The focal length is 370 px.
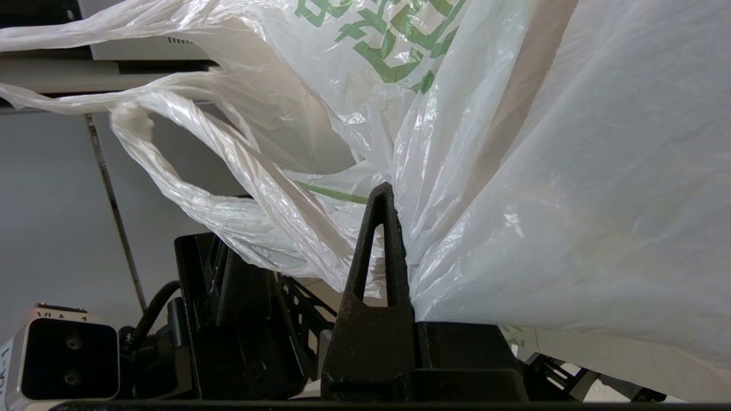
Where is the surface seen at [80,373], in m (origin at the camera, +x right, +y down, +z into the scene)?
(-0.143, 0.083, 0.184)

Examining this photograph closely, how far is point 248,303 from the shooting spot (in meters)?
0.195

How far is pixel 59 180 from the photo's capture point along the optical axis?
0.767m

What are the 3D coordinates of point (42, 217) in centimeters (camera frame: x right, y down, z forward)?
(-68.6, 2.2, 77.9)

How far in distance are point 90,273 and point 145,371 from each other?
2.823 ft

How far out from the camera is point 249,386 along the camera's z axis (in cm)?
18.5

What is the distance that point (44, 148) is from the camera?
2.408ft

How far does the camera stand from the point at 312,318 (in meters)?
0.697

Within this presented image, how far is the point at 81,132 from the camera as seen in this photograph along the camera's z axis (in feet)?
2.472

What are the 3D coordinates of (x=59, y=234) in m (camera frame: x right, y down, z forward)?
(-0.676, 0.061, 0.808)

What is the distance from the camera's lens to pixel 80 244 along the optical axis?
2.763 feet

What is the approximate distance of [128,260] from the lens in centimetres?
91.7

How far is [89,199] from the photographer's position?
0.814 m
